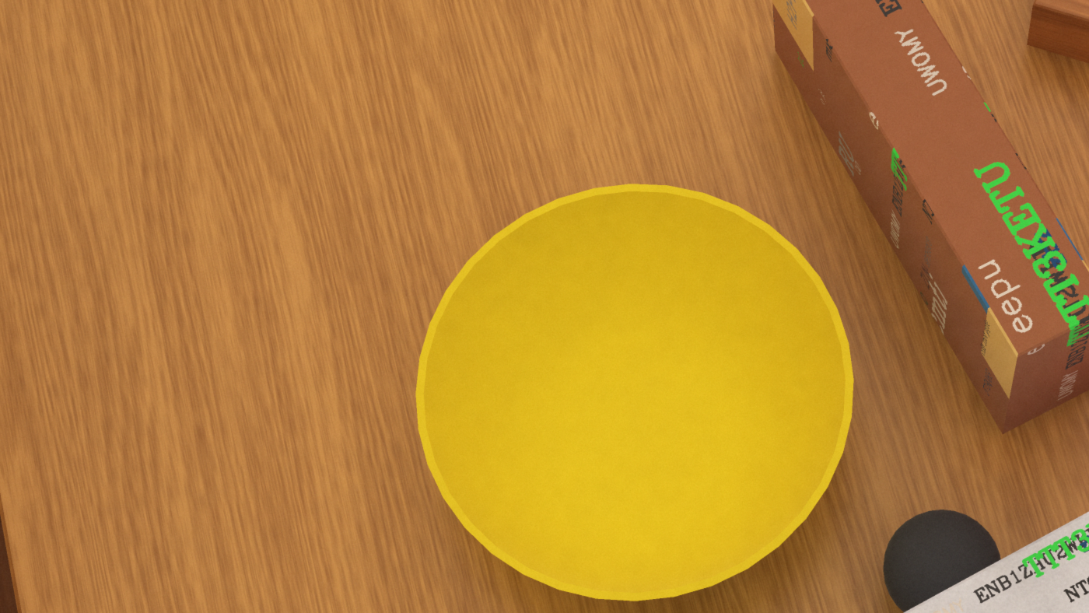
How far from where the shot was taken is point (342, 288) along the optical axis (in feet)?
3.476

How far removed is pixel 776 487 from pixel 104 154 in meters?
0.311

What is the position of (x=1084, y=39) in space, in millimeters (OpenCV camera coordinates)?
(211, -104, 1041)

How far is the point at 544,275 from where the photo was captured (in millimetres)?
1027

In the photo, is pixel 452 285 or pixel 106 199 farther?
pixel 106 199

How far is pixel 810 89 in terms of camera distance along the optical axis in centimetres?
104.5

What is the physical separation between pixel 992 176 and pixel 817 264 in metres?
0.111

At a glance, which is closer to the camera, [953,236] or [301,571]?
[953,236]

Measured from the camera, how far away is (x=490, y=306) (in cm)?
101.9

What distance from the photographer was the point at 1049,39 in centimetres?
105.2

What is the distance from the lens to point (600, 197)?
3.319 feet

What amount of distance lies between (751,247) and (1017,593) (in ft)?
1.101

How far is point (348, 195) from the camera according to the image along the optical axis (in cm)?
107.3

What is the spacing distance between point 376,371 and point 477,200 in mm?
81

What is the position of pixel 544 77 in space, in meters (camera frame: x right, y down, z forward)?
(0.000, -0.093, 1.082)

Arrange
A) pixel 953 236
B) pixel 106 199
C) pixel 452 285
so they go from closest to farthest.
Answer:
pixel 953 236 → pixel 452 285 → pixel 106 199

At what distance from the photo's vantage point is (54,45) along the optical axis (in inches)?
43.70
